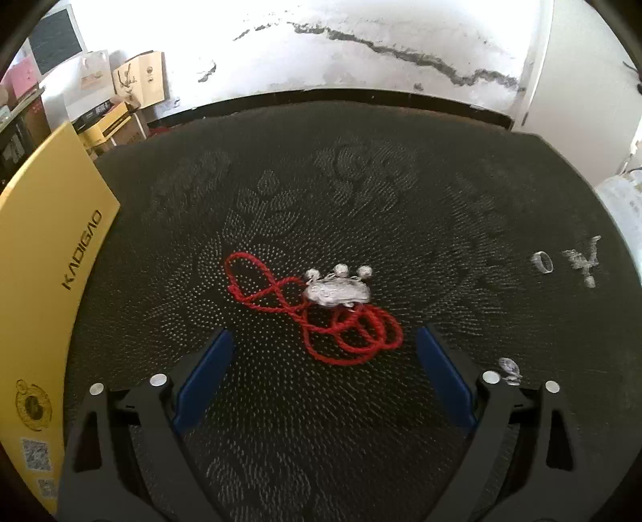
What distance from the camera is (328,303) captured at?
0.111 m

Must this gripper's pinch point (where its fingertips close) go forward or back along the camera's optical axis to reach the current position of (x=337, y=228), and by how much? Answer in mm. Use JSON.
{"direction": "forward", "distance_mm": 25}

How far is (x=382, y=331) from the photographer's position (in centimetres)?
11.4

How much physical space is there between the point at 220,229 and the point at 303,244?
0.200 ft

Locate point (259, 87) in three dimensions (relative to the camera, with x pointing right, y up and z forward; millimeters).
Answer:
(-358, 992, 1132)

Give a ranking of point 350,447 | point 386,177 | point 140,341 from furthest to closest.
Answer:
point 386,177, point 140,341, point 350,447

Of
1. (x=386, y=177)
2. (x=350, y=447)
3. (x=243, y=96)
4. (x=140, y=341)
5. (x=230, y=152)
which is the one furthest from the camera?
(x=243, y=96)

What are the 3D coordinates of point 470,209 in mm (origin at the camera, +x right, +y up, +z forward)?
(116, 40, 165)

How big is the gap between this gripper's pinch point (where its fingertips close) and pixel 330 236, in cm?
5.4

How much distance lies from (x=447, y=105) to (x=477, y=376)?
168.5cm

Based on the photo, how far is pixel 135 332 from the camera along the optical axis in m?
0.118

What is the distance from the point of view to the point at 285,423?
96mm

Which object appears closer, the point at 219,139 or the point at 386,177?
the point at 386,177

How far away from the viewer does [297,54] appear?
3.207 ft

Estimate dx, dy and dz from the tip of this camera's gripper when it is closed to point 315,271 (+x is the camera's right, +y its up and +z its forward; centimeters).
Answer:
(-0.3, 2.9, 0.2)

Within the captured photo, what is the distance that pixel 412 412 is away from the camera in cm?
9.6

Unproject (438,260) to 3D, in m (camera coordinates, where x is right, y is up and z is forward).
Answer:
(0.072, 0.000, 0.141)

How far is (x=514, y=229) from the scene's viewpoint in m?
0.155

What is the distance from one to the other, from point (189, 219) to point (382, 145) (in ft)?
0.591

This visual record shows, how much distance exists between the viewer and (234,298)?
13.1cm

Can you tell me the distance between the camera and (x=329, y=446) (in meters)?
0.089

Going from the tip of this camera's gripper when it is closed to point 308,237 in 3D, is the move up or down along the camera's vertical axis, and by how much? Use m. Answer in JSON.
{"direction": "up", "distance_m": 0.049}

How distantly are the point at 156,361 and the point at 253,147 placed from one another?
0.650 ft

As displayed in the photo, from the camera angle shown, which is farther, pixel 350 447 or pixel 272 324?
pixel 272 324

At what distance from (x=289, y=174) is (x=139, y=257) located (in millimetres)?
135

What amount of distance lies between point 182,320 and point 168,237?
0.227ft

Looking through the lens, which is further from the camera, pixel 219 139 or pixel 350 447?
pixel 219 139
